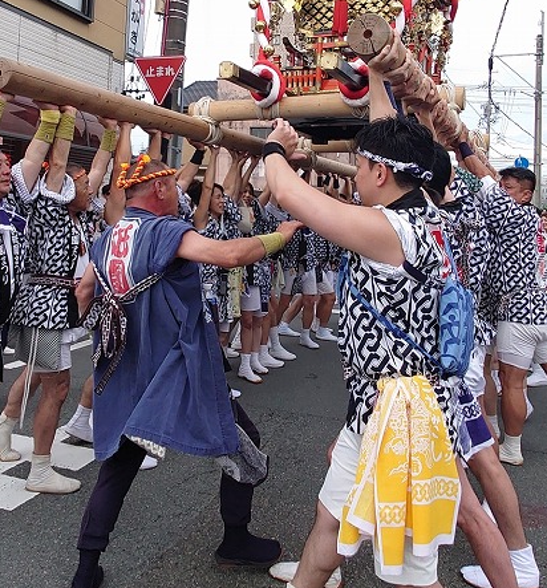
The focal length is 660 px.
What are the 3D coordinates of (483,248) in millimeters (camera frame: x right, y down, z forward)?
(1391, -301, 4458)

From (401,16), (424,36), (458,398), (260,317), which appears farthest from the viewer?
(260,317)

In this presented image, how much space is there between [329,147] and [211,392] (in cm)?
296

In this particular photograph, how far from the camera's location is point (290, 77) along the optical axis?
13.5 ft

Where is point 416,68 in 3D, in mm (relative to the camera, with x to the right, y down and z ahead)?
(614, -975, 2869)

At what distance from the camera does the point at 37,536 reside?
3.27 meters

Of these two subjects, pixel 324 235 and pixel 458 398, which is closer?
pixel 324 235

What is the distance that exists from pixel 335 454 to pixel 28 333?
221 cm

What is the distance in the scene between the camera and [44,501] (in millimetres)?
3687

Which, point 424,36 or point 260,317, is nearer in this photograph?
point 424,36

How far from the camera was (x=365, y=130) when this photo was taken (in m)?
2.26

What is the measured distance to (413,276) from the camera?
2146 millimetres

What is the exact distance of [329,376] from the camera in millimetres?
7198

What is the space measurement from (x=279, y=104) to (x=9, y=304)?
1876 mm

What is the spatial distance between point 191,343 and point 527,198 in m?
3.12

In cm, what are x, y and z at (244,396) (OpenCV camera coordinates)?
(-27, 96, 621)

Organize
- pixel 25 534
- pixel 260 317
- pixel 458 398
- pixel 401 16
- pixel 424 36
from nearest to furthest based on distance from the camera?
pixel 458 398 < pixel 25 534 < pixel 401 16 < pixel 424 36 < pixel 260 317

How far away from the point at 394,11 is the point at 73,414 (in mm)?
3821

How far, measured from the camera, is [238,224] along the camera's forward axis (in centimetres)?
643

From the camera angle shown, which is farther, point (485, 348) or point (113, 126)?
point (485, 348)

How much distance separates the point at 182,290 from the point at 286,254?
17.3 ft

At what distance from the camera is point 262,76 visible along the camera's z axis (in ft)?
12.3

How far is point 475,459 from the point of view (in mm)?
2852
